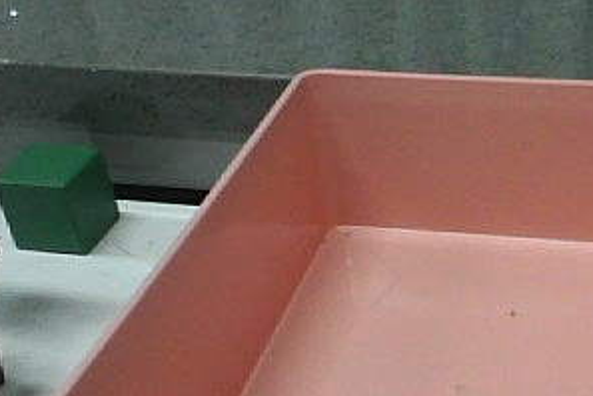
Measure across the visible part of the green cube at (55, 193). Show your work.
Real span ≈ 6.6 cm
Edges: (55, 145), (55, 251)
Span in pixels = 251 − 145 = 106 px
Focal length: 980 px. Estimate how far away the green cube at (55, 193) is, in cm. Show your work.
Depth = focal length × real span / span in pixels = 980 × 6.6 / 106 = 61.0 cm
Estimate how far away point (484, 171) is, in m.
0.583
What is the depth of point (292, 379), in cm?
50.9
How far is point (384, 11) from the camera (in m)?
0.667
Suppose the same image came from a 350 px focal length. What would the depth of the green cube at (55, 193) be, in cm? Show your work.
Depth = focal length × real span / span in pixels = 350 × 6.6 / 106 = 21.8 cm
